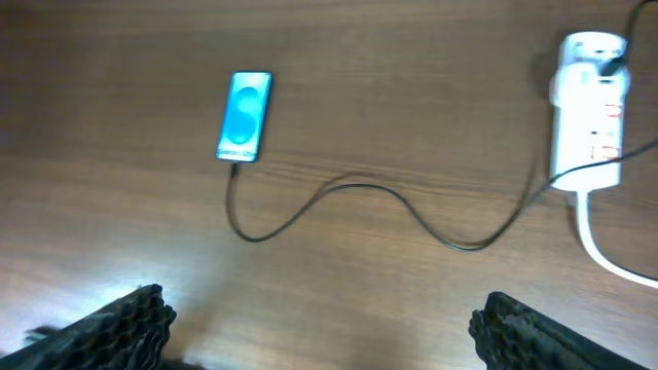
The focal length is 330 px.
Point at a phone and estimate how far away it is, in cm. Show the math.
Position in the image: (239, 145)
Edge pixels: (236, 160), (252, 72)
Apparent size = sqrt((252 - 236)^2 + (160 - 72)^2) = 89 px
Real size ≈ 15.6 cm
Distance from the camera = focal length * real size / apparent size = 330 * 15.6 / 89 = 57.8 cm
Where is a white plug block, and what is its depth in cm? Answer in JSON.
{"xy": [588, 96], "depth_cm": 39.5}
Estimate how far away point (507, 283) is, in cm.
43.2
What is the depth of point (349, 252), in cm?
49.2
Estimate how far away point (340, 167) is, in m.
0.517
